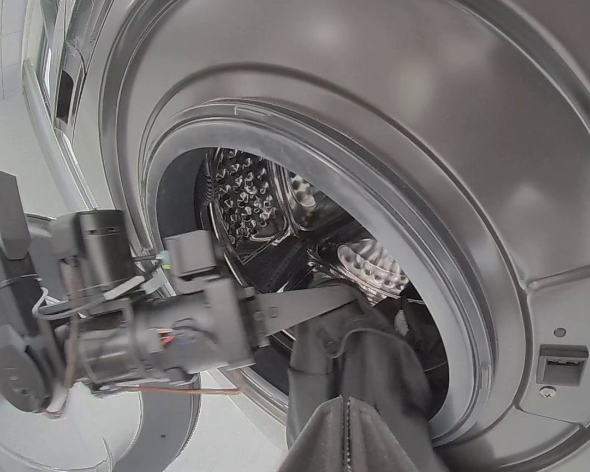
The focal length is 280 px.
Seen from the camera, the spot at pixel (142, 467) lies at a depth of 0.341 metres.
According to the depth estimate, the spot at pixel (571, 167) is 0.056 metres from the camera.
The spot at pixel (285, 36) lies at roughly 0.097 metres from the camera.
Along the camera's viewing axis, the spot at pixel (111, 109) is 0.213 metres out.
